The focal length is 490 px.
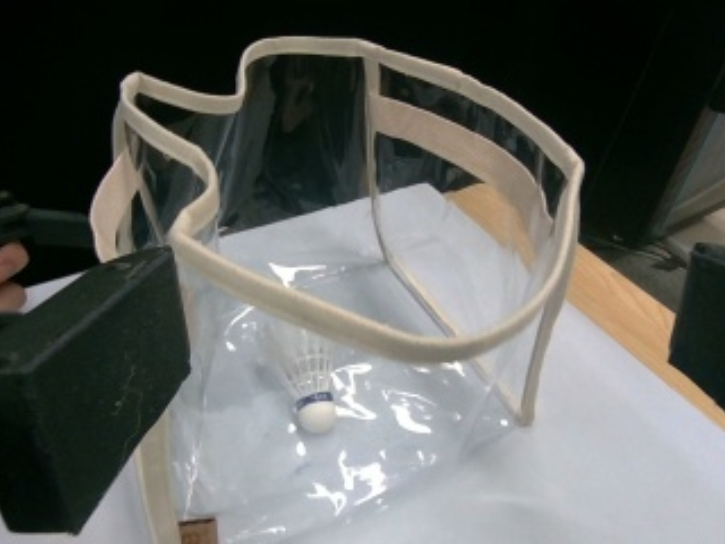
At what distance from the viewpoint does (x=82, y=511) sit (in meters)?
0.07

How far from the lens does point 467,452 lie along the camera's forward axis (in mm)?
331

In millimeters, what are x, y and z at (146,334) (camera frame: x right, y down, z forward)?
(-34, 10, 79)

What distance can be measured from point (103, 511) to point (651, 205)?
1600 millimetres

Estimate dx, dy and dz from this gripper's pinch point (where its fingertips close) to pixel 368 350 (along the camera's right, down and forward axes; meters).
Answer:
(-0.014, 0.014, 0.028)

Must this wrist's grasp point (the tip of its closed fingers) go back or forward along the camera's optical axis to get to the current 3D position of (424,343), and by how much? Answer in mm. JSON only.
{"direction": "forward", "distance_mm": 24}

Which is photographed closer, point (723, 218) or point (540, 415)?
point (540, 415)

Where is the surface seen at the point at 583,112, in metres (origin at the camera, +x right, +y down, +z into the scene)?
(0.584, -0.421, 1.259)

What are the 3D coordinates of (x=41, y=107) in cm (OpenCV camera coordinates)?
(-30.7, -15.8, 48.9)

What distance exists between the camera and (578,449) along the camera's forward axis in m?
0.33

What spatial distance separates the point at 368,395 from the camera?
1.205ft

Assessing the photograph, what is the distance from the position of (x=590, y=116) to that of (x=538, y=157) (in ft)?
3.90

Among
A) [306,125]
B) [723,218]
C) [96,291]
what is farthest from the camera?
[723,218]

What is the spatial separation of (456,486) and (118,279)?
0.952ft

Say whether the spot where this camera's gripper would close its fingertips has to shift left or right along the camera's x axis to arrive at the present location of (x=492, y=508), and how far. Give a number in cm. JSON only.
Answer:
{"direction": "right", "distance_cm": 6.6}

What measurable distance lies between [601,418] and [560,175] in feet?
0.71

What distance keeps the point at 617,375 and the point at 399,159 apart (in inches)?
9.51

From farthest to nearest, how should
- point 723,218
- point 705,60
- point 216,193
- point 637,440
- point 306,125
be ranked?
point 723,218 → point 705,60 → point 306,125 → point 637,440 → point 216,193

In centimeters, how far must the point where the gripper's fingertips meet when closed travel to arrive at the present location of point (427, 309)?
32.5

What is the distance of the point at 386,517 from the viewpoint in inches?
11.78

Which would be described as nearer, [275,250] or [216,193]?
[216,193]

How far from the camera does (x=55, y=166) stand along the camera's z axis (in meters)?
0.52

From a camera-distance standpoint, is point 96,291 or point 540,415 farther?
point 540,415

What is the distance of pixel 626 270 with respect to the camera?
60.75 inches

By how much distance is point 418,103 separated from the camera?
0.32 meters

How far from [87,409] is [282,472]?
281mm

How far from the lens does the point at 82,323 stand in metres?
0.07
